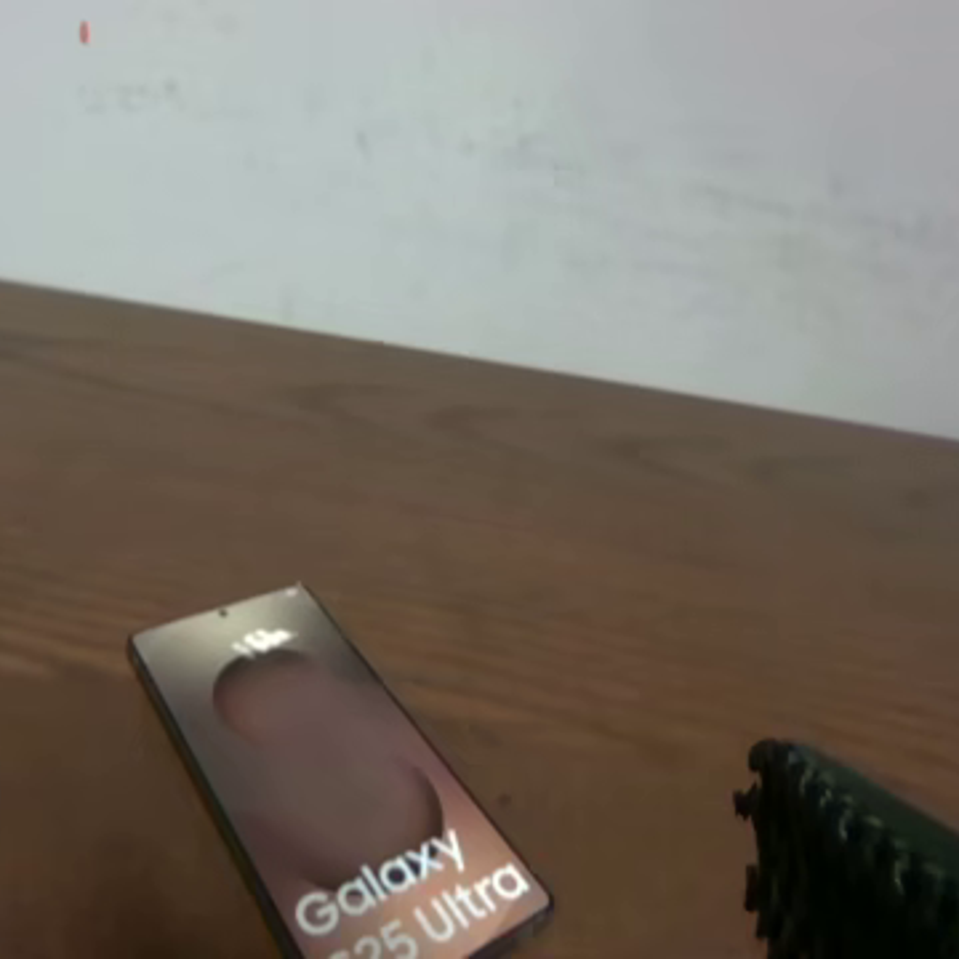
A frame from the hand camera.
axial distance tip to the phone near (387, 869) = 11 cm
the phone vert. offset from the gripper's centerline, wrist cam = 15 cm down
